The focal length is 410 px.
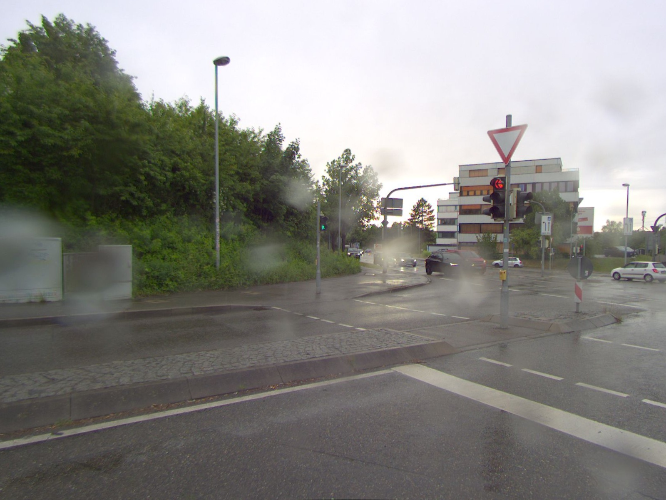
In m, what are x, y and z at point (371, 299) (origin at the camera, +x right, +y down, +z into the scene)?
(1.25, 1.52, 13.08)

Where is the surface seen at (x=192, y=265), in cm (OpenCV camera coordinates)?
(-482, 52, 1434)

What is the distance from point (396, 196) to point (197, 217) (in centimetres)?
1522

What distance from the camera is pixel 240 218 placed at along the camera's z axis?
2163 cm

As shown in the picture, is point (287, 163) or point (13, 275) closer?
point (13, 275)

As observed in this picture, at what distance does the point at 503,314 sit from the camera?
905 cm

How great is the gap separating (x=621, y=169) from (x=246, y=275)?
116ft

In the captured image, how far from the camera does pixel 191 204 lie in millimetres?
19419

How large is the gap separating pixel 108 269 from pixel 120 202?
5.86m

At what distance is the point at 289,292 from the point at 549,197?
55433mm

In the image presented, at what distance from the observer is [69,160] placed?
1360 centimetres

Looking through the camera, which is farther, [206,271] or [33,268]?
[206,271]

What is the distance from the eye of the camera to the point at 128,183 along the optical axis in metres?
13.9

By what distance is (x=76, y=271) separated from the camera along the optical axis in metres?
11.0

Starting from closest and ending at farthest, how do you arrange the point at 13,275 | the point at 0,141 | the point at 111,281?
the point at 13,275, the point at 111,281, the point at 0,141

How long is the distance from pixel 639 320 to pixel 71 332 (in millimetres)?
14026

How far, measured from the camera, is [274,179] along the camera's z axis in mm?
21704

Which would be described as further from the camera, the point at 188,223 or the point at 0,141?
the point at 188,223

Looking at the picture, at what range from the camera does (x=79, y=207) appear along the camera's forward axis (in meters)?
14.0

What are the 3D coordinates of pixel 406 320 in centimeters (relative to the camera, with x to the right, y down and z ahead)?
(167, 154, 917)

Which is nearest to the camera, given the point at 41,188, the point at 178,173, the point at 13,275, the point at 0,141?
the point at 13,275

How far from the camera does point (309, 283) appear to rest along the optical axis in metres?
16.9

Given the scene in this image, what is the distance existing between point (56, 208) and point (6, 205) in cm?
126
